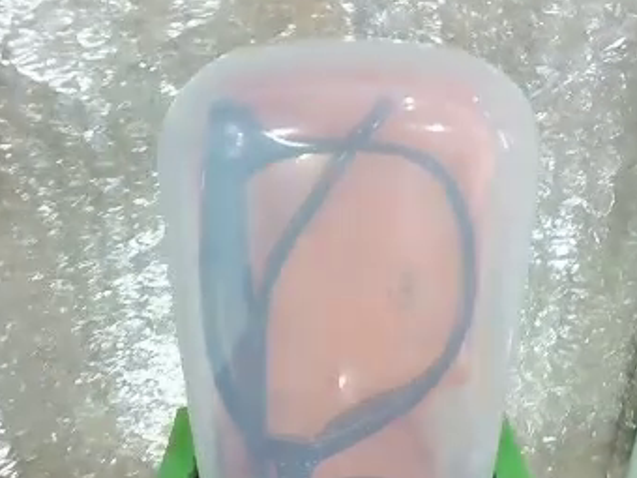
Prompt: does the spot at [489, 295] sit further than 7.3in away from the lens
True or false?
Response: false

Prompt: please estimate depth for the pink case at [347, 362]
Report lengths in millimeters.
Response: around 108mm

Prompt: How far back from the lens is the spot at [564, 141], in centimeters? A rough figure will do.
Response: around 17cm

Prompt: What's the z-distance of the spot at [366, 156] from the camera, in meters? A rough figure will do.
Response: around 0.10m

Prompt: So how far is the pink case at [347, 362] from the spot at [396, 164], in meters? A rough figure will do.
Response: around 0.03m

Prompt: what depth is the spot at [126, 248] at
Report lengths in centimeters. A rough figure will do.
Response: around 18cm

